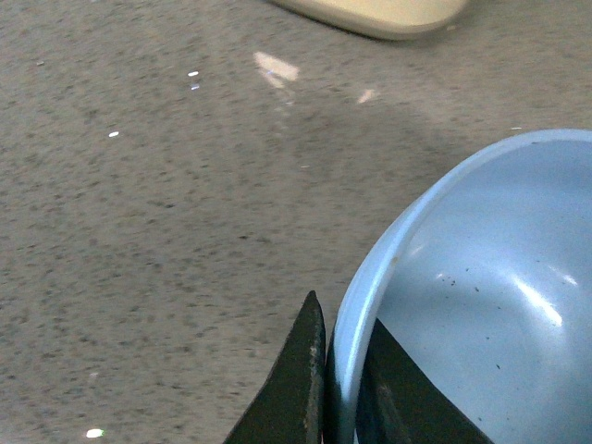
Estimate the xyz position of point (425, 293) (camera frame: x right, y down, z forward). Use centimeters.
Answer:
(4.4, 2.2, 12.5)

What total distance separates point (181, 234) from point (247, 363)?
66 millimetres

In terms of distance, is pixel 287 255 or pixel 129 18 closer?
pixel 287 255

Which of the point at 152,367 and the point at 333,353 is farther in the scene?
the point at 152,367

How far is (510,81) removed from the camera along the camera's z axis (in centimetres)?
21.9

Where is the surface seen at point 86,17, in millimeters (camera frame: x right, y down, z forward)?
(-120, -121, 210)

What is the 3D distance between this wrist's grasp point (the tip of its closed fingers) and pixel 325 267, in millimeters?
74

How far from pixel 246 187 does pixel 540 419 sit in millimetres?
151

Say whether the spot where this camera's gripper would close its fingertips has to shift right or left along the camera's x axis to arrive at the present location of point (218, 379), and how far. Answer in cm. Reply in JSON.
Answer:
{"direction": "left", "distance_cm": 4.2}

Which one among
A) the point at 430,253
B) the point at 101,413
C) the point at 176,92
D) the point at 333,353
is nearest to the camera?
the point at 333,353

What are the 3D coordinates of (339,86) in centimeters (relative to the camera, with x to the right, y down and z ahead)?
(2.5, -8.0, 20.8)

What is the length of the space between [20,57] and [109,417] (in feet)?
0.628

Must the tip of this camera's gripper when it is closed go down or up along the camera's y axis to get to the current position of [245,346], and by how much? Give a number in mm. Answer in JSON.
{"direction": "down", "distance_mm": 31}

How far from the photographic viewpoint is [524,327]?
13.1 centimetres

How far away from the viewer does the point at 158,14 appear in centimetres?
21.4

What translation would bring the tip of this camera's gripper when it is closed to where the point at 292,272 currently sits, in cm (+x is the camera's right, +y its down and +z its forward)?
(-1.0, 0.0, 7.1)

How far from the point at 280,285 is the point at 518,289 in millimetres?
95

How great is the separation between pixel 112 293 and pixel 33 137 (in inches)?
3.65

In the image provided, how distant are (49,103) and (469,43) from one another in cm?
24.3

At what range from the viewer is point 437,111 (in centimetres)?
20.8

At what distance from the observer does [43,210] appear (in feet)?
0.568

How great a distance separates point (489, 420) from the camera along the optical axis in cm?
12.4

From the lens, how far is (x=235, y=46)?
0.211m

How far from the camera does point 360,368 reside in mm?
70

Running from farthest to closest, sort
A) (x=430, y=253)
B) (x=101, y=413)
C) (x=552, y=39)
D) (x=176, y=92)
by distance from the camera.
(x=552, y=39) > (x=176, y=92) > (x=101, y=413) > (x=430, y=253)

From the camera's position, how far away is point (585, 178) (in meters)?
0.106
